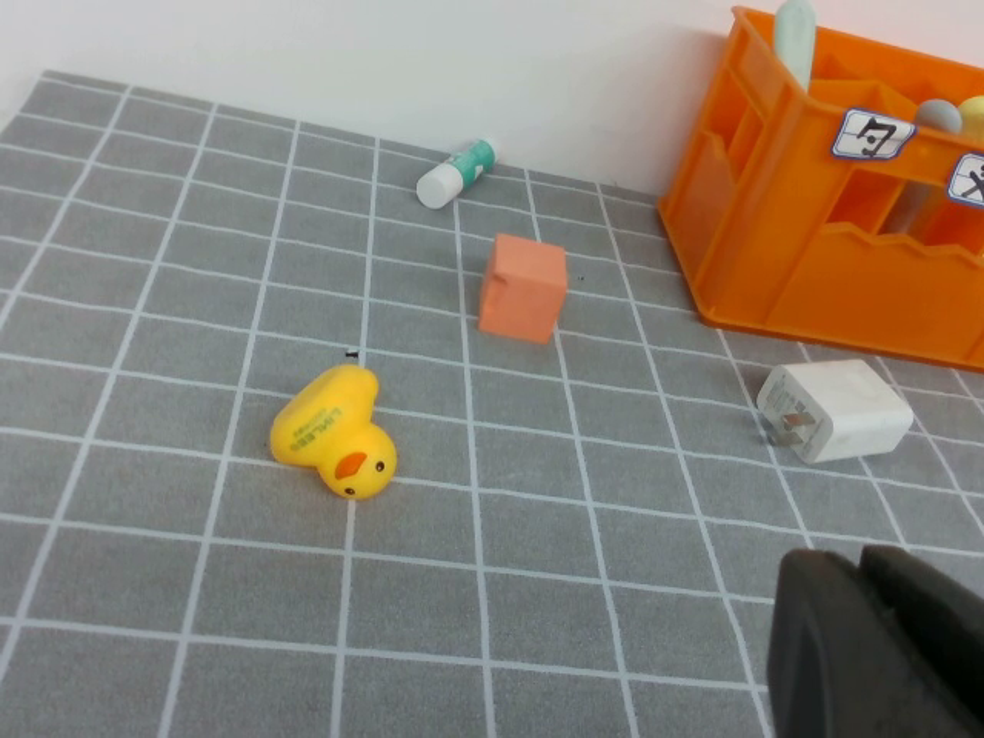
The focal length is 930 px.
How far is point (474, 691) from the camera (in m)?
0.305
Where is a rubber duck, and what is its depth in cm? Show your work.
Position in the image: (323, 431)
Edges: (294, 399), (396, 457)
Apparent span = sqrt((396 - 294)^2 + (457 - 399)^2) = 117 px
Actual span: about 4.4 cm
Distance = focal length * actual span / apparent span = 930 * 4.4 / 117 = 35.0 cm
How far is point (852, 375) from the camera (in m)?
0.458
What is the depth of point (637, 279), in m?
0.541
